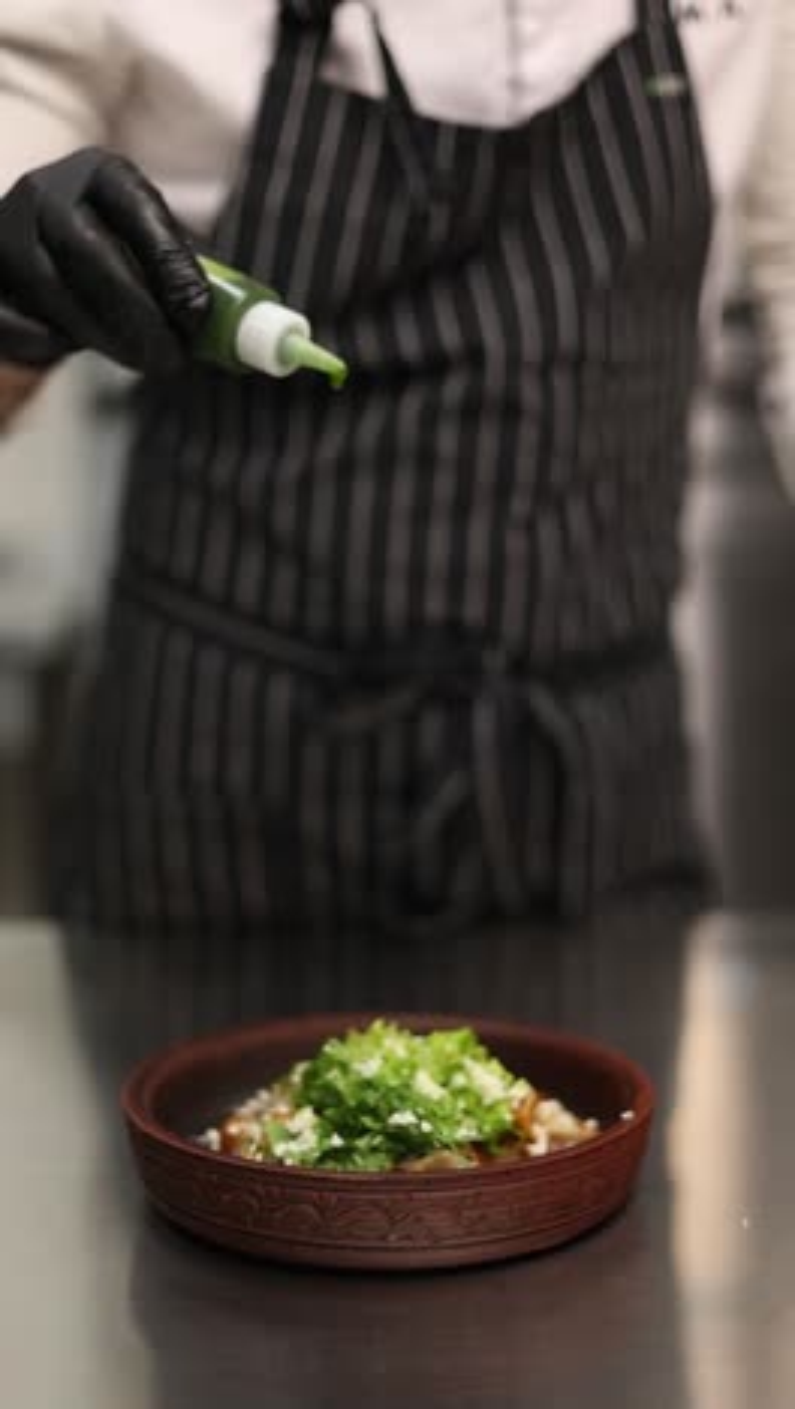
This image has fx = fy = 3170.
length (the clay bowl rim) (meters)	0.23
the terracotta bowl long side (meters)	0.20
